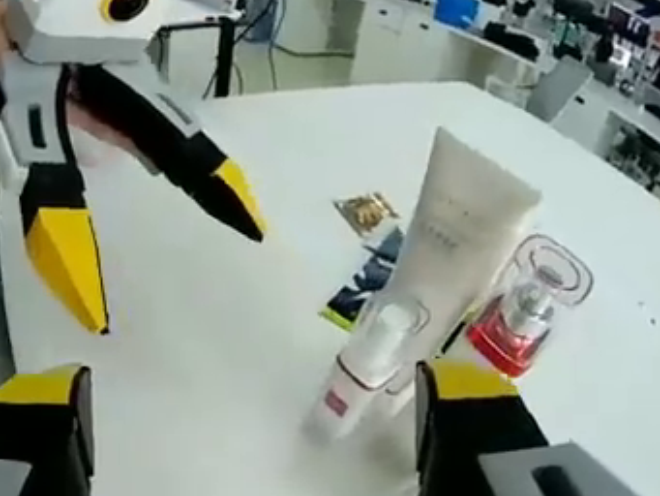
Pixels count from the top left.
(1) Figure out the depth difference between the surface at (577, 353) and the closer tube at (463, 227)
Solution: Roughly 16.7 cm.
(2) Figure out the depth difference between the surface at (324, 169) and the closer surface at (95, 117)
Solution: Roughly 32.8 cm.
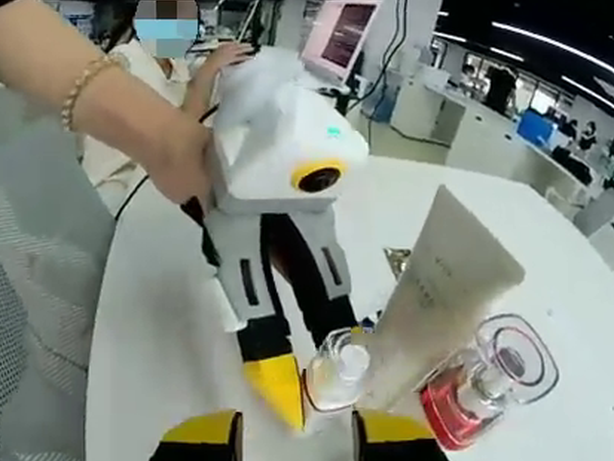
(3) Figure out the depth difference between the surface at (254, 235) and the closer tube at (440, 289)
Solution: Roughly 4.7 cm.
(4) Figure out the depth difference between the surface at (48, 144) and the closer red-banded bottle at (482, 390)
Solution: Roughly 15.9 cm.
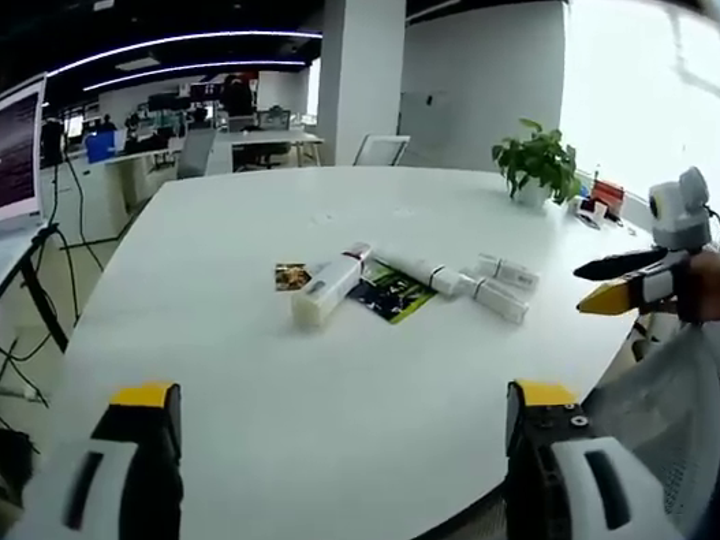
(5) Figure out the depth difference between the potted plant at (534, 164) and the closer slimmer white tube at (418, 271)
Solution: Roughly 41.4 cm.
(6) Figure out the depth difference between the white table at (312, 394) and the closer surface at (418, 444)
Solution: Roughly 4.1 cm.
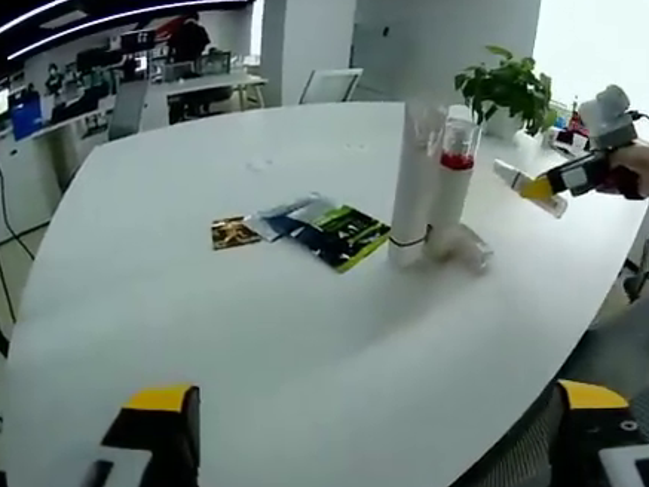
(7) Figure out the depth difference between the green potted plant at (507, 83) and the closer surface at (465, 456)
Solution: Roughly 62.6 cm.
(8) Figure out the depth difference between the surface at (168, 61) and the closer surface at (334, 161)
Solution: Roughly 268.0 cm.
